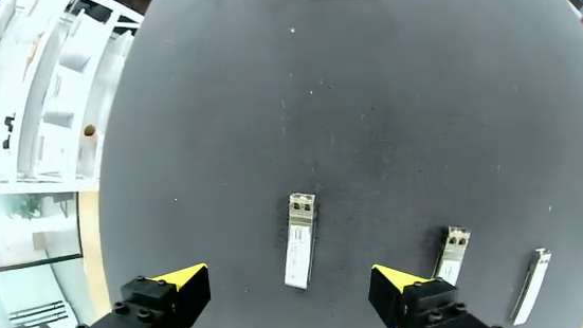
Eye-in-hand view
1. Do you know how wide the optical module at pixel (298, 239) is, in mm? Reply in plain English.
The physical width of the optical module at pixel (298, 239) comes out to 16 mm.
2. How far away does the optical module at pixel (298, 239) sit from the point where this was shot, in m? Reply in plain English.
The z-distance from the camera to the optical module at pixel (298, 239) is 0.128 m.
